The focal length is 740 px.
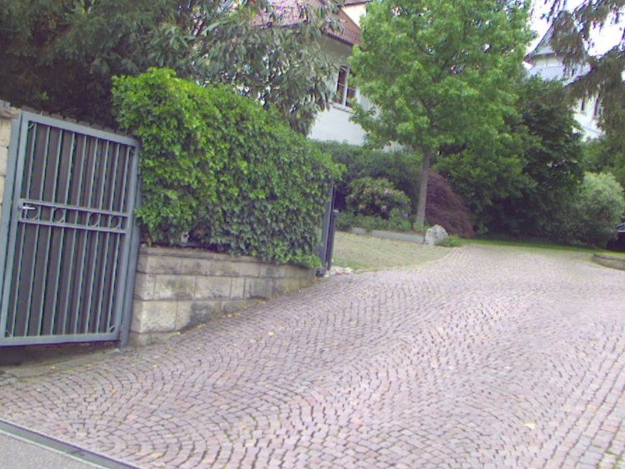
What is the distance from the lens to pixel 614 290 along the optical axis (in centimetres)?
1146

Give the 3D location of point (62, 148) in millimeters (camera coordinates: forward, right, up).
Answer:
(6159, -2093, 689)

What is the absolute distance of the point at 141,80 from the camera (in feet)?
26.7

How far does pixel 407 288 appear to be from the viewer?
9541mm

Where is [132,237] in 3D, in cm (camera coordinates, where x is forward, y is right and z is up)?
(684, -168, -3)

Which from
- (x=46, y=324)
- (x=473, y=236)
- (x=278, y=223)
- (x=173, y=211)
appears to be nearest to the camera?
(x=46, y=324)

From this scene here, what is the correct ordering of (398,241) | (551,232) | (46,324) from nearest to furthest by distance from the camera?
(46,324)
(398,241)
(551,232)

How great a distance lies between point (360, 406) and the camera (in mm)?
5619

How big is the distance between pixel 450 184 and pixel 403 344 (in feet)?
57.2

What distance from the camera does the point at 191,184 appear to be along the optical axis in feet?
23.5

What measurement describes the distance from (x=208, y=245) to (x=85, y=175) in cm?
175

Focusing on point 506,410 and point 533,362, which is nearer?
point 506,410

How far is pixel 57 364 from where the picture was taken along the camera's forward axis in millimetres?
6270

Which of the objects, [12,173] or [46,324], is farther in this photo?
[46,324]

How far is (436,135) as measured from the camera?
1936 cm

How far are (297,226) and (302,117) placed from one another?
1.53m

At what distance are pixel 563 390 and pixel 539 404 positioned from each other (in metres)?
0.46

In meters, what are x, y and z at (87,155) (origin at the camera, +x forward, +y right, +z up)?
(6.37, -1.95, 0.65)

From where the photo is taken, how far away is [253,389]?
5.88 m

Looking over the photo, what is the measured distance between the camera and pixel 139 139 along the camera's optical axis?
22.4 feet

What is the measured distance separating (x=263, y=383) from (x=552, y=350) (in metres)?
2.90

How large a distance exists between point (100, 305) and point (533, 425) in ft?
12.5

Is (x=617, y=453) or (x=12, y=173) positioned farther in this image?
(x=12, y=173)
